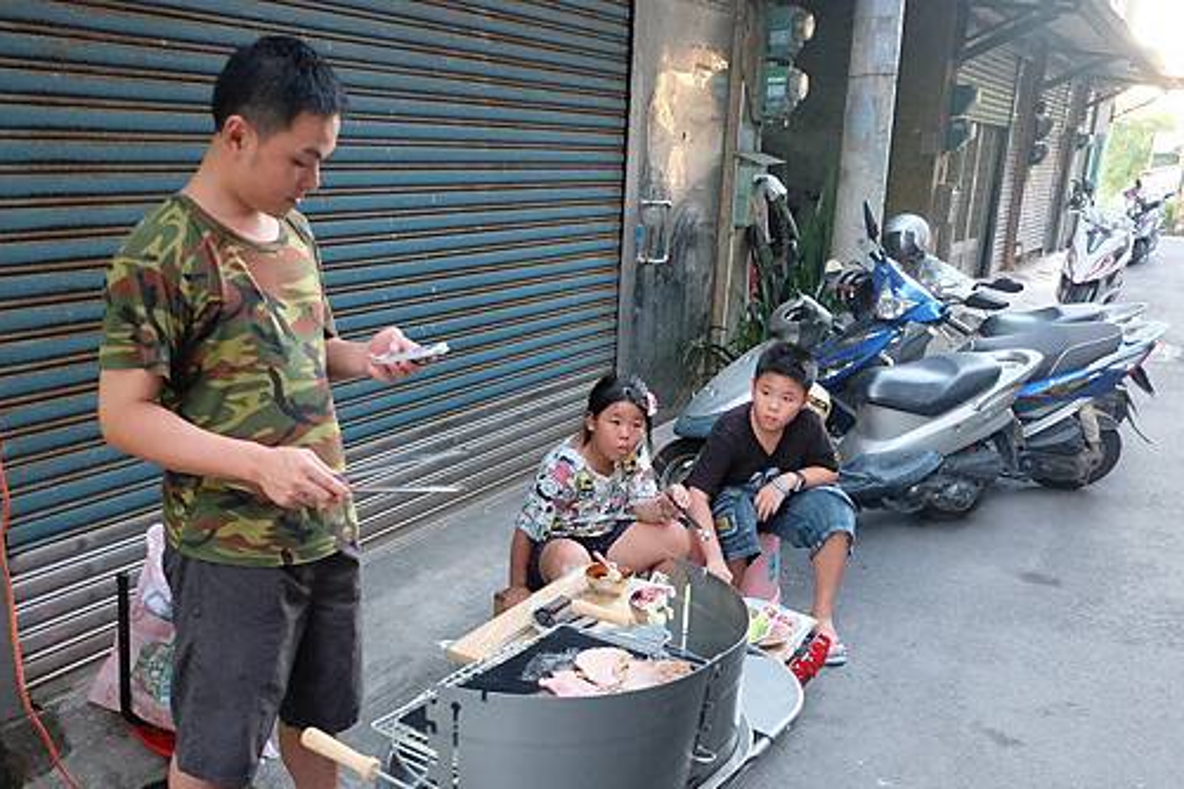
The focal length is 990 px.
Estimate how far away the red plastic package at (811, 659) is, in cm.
324.4
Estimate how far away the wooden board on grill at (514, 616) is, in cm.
256.6
